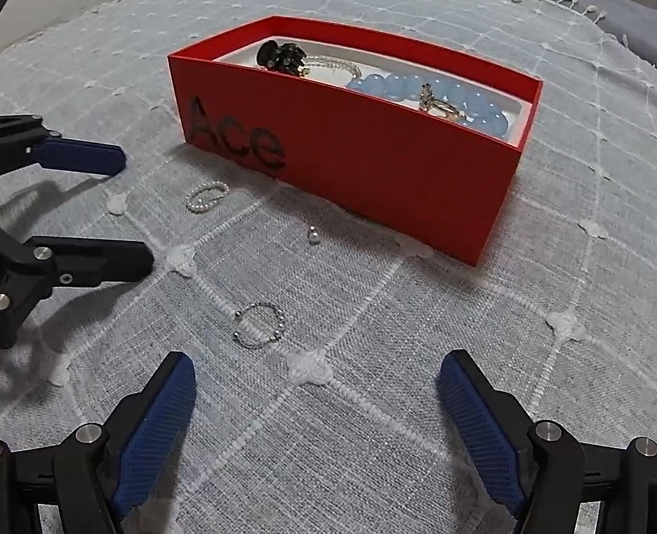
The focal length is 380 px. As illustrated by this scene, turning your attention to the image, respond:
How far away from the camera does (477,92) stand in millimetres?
164

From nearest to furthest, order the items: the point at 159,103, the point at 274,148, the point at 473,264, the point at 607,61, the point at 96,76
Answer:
the point at 473,264 < the point at 274,148 < the point at 159,103 < the point at 96,76 < the point at 607,61

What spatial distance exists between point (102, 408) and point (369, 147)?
0.138 m

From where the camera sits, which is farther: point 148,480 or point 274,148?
point 274,148

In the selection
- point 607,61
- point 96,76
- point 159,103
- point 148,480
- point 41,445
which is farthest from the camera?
point 607,61

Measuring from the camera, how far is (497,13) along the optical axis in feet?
1.533

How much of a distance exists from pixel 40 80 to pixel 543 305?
1.813 ft

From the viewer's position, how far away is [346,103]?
13.2 centimetres

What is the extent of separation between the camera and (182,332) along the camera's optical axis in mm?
130

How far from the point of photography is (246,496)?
95mm

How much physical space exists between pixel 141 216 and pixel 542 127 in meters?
0.265

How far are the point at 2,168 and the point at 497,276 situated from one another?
24.2 cm

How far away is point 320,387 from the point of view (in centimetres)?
11.7

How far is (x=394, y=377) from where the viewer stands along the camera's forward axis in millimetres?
120

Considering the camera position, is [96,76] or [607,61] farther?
[607,61]

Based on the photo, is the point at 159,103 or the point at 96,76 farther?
the point at 96,76

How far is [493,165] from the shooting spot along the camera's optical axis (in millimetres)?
115

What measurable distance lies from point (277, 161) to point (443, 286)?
0.096 metres

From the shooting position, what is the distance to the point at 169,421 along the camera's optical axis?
0.296 ft

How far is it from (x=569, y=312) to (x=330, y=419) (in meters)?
0.105

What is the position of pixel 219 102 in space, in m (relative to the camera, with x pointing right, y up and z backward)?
(-0.053, 0.081, -0.169)

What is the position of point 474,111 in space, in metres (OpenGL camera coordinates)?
(0.069, 0.072, -0.157)

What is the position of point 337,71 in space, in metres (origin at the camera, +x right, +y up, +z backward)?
(0.006, 0.110, -0.193)
